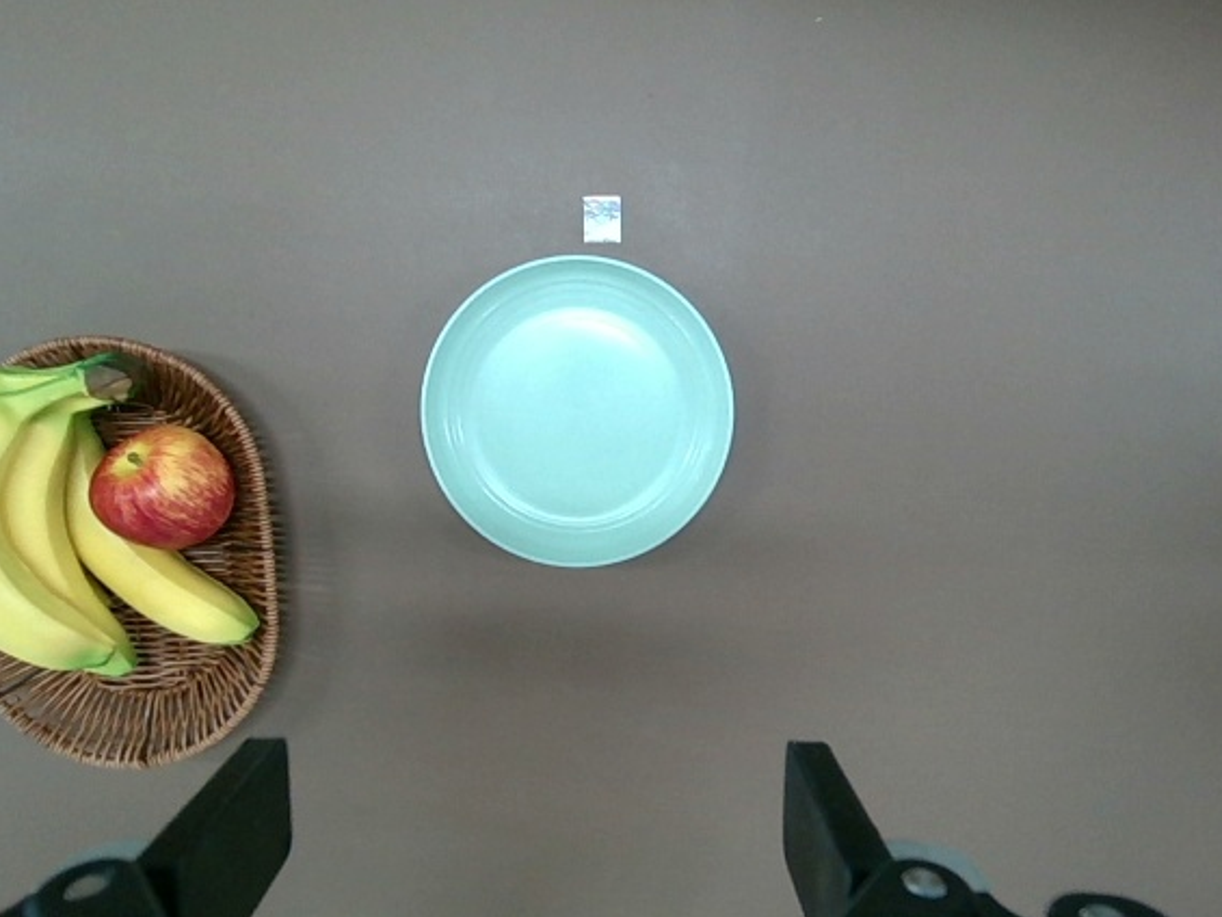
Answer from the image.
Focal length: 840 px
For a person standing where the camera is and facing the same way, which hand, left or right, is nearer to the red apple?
Left

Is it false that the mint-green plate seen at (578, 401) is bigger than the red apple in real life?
No

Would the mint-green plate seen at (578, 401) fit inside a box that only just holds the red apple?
No

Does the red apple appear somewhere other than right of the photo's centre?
Yes

